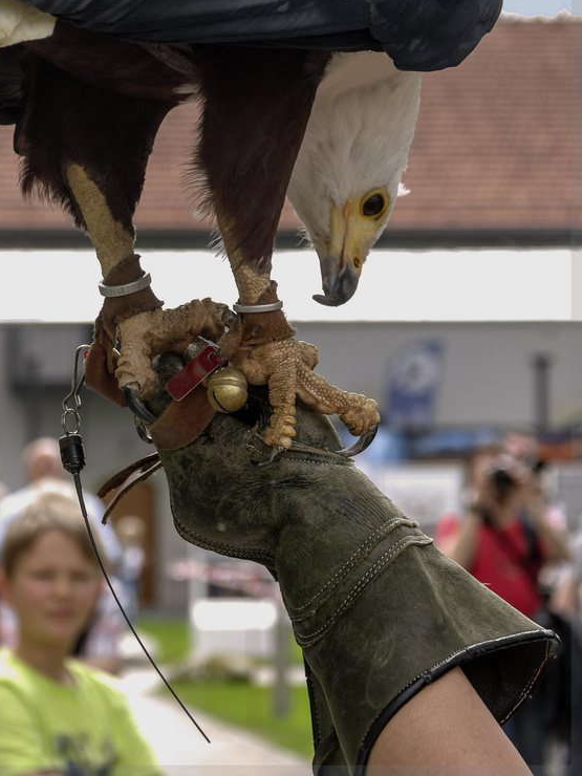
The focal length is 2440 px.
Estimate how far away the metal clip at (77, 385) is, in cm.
363.5
